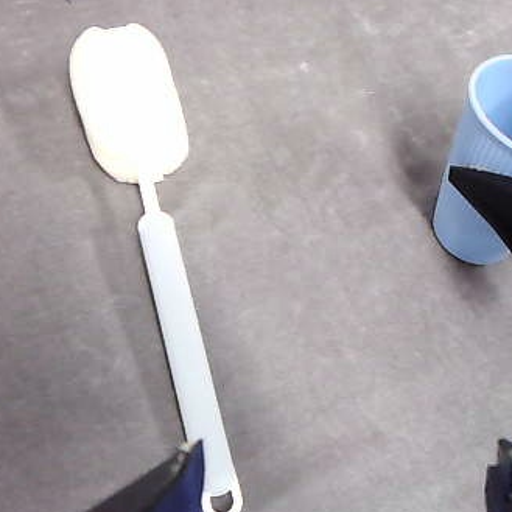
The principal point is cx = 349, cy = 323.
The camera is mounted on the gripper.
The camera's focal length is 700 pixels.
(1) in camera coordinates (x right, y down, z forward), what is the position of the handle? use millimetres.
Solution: (-104, -51, 380)
